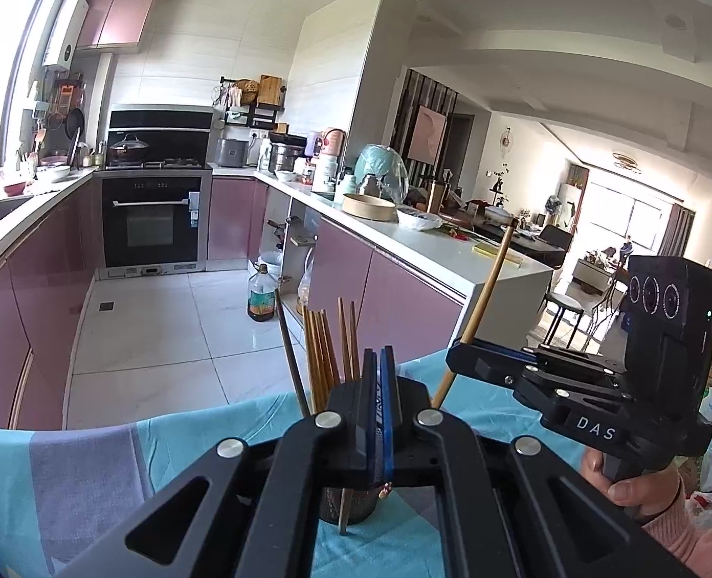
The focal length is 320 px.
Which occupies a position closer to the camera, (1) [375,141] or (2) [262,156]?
(1) [375,141]

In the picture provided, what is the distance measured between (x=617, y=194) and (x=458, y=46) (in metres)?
4.410

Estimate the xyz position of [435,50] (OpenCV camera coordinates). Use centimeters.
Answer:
(71.4, -224.1, 226.6)

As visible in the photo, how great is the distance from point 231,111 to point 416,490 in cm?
277.7

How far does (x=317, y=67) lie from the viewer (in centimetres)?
192.2

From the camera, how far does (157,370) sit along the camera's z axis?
1257mm

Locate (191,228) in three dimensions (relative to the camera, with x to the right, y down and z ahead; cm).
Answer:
(-119.7, -42.5, 202.6)

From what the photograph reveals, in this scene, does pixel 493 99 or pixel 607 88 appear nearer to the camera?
pixel 607 88

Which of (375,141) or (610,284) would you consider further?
(610,284)

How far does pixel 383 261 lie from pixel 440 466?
988 millimetres

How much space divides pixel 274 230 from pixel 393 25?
153.4cm

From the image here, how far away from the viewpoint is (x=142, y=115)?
1723 mm

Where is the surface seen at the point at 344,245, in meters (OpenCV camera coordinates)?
(-0.046, -0.173, 1.249)

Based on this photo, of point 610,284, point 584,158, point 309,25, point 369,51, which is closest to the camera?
point 369,51

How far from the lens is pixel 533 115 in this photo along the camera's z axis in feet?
11.148

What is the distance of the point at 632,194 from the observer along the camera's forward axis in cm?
382.5

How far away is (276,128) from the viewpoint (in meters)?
2.473

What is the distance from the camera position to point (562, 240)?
2659mm

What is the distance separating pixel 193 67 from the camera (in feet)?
6.044

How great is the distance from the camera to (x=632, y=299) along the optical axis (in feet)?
0.484

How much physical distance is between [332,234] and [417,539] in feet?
3.915

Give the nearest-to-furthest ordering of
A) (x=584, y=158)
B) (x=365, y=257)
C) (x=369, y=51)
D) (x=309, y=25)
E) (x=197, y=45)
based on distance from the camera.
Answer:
(x=365, y=257) → (x=369, y=51) → (x=197, y=45) → (x=309, y=25) → (x=584, y=158)

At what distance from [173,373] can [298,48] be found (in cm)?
268.7
